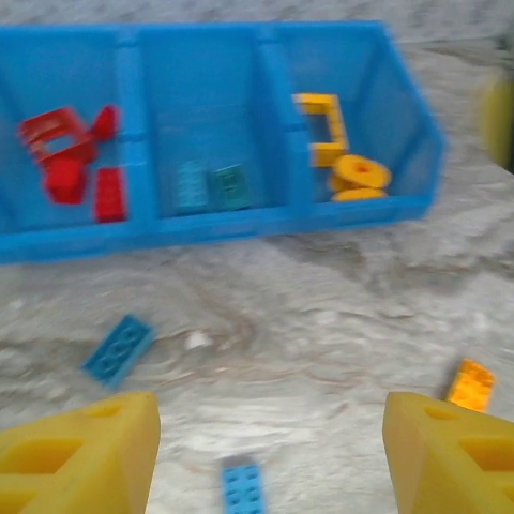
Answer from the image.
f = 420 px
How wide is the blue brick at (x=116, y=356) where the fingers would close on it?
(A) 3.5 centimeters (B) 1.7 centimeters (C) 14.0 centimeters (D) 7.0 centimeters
(A) 3.5 centimeters
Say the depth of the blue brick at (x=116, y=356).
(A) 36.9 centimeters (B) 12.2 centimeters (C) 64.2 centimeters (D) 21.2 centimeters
(A) 36.9 centimeters
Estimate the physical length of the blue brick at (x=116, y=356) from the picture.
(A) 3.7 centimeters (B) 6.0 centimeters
(B) 6.0 centimeters
